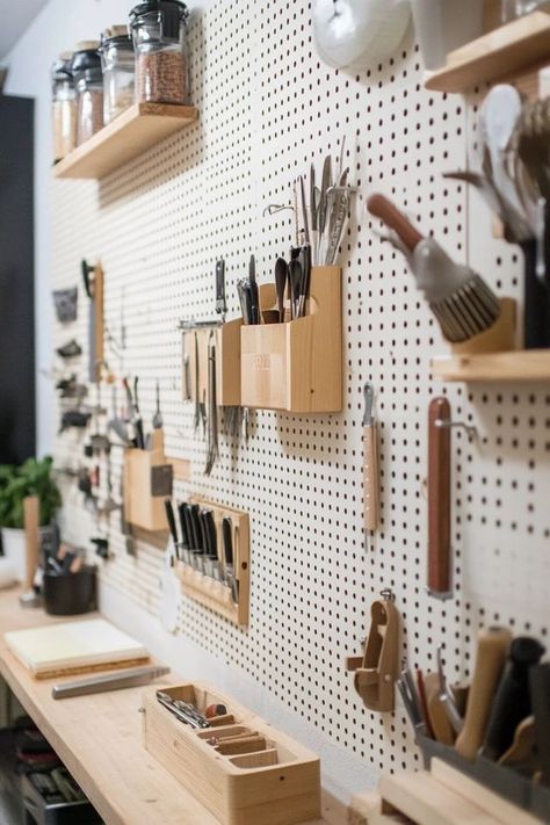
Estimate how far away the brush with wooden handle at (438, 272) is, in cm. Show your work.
Opposite edges: (376, 193), (470, 341)
Actual size across the view ≈ 20.1 cm
Size in pixels = √((470 - 376)² + (341 - 193)²) = 175 px
Focal length ≈ 980 px
Distance = focal length × actual size / size in pixels = 980 × 20.1 / 175 = 112.6 cm
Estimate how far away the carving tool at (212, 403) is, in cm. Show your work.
Opposite edges: (213, 333), (211, 470)
Actual size across the view ≈ 28.9 cm
Size in pixels = √((213 - 211)² + (470 - 333)²) = 137 px
Distance = focal length × actual size / size in pixels = 980 × 28.9 / 137 = 206.7 cm
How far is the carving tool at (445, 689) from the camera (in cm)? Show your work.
Opposite edges: (436, 652), (460, 732)
Actual size across the view ≈ 10.2 cm
Size in pixels = √((460 - 436)² + (732 - 652)²) = 84 px
Distance = focal length × actual size / size in pixels = 980 × 10.2 / 84 = 119.0 cm
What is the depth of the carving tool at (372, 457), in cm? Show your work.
Opposite edges: (370, 383), (371, 533)
Actual size across the view ≈ 22.7 cm
Size in pixels = √((371 - 370)² + (533 - 383)²) = 150 px
Distance = focal length × actual size / size in pixels = 980 × 22.7 / 150 = 148.3 cm
